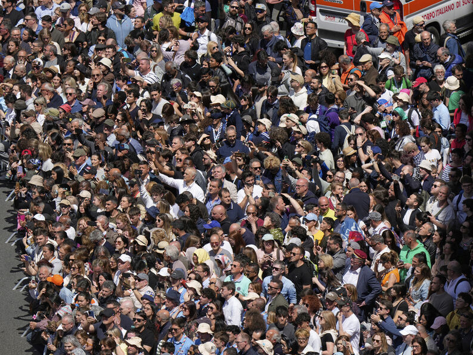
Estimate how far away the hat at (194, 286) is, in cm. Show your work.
Edge pixels: (185, 282), (200, 290)
Actual size ≈ 24.4 cm
Size in pixels = sqrt((200 - 185)^2 + (290 - 282)^2) = 17 px
Focal length ≈ 6120 px
Depth = focal length * actual size / size in pixels = 6120 * 24.4 / 17 = 8784.0 cm
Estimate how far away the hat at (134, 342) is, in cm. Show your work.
Edge pixels: (125, 340), (141, 345)
Actual size ≈ 25.3 cm
Size in pixels = sqrt((141 - 125)^2 + (345 - 340)^2) = 17 px
Depth = focal length * actual size / size in pixels = 6120 * 25.3 / 17 = 9108.0 cm
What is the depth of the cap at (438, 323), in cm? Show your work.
Edge pixels: (430, 327), (446, 319)
Actual size ≈ 26.1 cm
Size in pixels = sqrt((446 - 430)^2 + (327 - 319)^2) = 18 px
Depth = focal length * actual size / size in pixels = 6120 * 26.1 / 18 = 8874.0 cm
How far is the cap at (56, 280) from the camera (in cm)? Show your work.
Edge pixels: (47, 277), (63, 285)
Actual size ≈ 25.9 cm
Size in pixels = sqrt((63 - 47)^2 + (285 - 277)^2) = 18 px
Depth = focal length * actual size / size in pixels = 6120 * 25.9 / 18 = 8806.0 cm
